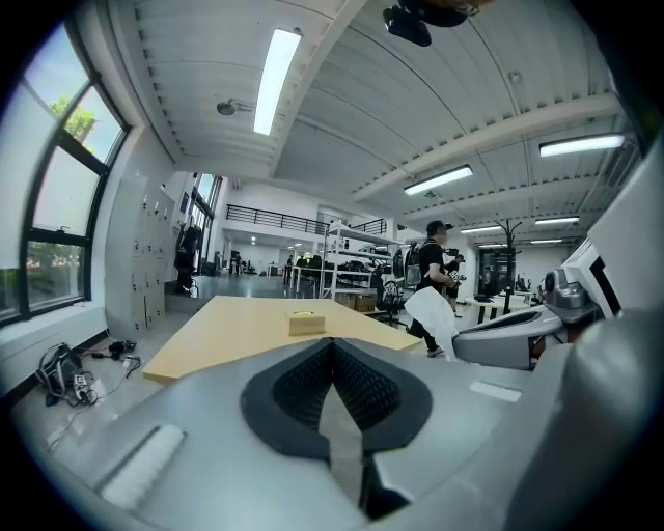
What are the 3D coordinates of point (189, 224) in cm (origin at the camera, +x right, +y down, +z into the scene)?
(-267.5, -72.8, 227.0)

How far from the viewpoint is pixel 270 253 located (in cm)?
518.3

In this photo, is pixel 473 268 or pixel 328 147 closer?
pixel 328 147

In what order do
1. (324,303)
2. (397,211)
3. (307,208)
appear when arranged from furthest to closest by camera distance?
(307,208) > (397,211) > (324,303)

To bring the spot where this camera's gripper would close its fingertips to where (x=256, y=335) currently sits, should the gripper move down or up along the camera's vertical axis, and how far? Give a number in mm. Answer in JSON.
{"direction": "down", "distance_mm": 237}

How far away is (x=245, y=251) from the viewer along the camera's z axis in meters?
4.83

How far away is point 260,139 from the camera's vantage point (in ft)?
6.04

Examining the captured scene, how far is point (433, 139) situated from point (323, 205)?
4.25 m

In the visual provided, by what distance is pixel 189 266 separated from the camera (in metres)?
2.33

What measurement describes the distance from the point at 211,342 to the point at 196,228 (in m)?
3.11

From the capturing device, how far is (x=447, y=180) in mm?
1941

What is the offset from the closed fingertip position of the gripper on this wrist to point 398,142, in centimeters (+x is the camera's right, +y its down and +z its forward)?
(90.3, -173.4, 165.2)

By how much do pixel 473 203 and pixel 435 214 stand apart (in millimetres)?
1041

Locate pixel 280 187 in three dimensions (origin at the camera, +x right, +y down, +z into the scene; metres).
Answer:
(-1.082, -1.579, 2.960)

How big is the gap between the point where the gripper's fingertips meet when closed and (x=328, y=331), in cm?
65.1

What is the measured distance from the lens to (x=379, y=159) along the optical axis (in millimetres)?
2201

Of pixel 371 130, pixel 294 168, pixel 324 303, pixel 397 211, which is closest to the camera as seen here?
pixel 324 303

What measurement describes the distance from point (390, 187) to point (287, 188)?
2139mm

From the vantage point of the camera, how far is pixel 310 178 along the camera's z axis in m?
2.98

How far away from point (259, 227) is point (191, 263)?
2.63 m

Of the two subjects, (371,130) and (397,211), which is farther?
(397,211)

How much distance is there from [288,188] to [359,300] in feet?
8.89

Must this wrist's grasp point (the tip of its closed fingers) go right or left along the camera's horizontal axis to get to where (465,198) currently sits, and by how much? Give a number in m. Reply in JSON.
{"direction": "right", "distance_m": 3.030}

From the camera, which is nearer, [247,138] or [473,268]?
[247,138]

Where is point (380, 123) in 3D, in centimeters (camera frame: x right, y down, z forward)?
(57.6, -171.5, 150.1)

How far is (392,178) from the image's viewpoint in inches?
98.53

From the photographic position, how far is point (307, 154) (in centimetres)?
220.6
